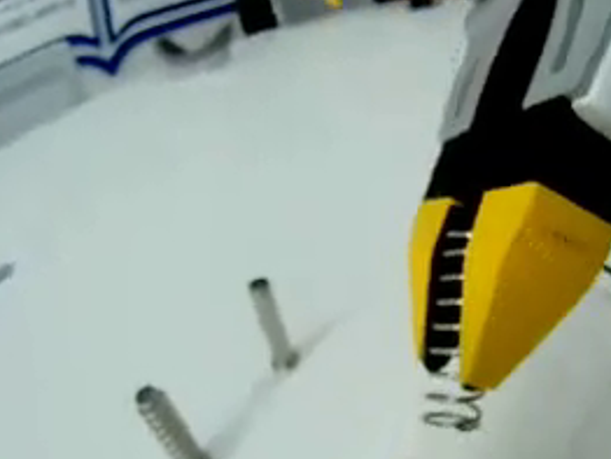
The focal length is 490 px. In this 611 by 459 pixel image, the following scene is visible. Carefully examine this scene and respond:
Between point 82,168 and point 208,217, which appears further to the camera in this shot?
point 82,168

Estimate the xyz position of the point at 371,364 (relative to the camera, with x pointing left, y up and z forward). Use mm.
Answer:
(-34, -74, 263)

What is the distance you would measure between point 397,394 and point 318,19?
1.307 metres

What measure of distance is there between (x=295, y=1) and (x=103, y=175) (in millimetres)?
1016

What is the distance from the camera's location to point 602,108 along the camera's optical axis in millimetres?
85

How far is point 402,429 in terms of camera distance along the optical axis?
0.222 meters

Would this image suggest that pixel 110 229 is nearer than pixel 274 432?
No

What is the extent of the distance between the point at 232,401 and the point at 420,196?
0.761 feet

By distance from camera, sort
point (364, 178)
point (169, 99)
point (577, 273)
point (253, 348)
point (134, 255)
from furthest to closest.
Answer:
point (169, 99) > point (364, 178) > point (134, 255) > point (253, 348) > point (577, 273)

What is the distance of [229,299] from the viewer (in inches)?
13.23

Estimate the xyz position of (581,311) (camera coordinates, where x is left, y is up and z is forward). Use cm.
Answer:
(-16.2, -4.9, 25.8)

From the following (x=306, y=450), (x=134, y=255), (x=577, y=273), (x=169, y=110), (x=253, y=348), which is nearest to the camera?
(x=577, y=273)

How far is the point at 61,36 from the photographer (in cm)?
189.8

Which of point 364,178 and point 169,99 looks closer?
point 364,178

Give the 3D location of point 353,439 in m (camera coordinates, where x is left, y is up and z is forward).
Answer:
(-0.019, -0.101, 0.225)

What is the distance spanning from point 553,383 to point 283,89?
0.629 m

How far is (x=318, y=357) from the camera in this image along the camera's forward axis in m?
0.275

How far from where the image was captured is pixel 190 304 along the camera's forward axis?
0.341 metres

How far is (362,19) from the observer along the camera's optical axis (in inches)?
49.32

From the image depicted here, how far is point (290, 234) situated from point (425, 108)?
11.45 inches

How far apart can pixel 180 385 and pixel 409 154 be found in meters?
0.309

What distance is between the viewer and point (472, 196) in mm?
129

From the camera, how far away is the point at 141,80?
105.5 cm
